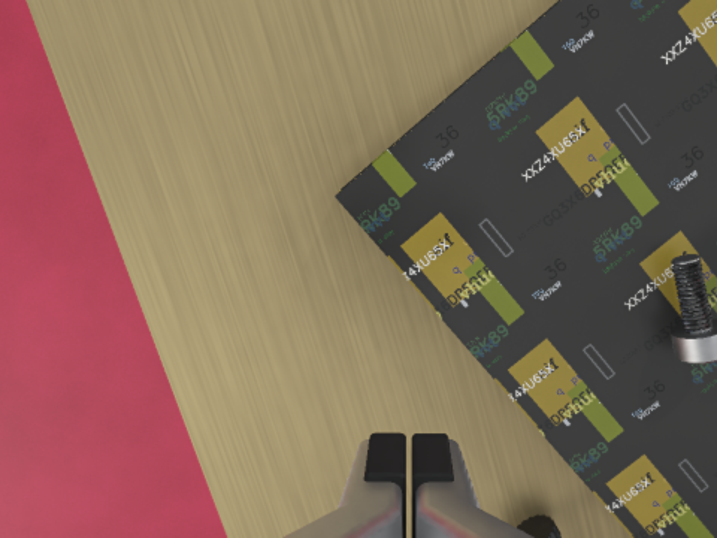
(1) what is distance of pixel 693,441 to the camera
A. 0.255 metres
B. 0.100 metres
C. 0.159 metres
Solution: A
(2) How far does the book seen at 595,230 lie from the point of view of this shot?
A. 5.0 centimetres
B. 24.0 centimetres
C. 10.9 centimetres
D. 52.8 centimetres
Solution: B
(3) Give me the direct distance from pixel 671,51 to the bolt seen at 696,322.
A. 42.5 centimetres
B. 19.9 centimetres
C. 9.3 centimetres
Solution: C
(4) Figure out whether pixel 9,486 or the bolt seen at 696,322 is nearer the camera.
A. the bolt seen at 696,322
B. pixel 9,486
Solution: A
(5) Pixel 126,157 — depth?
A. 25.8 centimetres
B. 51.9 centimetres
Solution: A
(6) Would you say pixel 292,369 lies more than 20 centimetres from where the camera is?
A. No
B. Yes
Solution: B
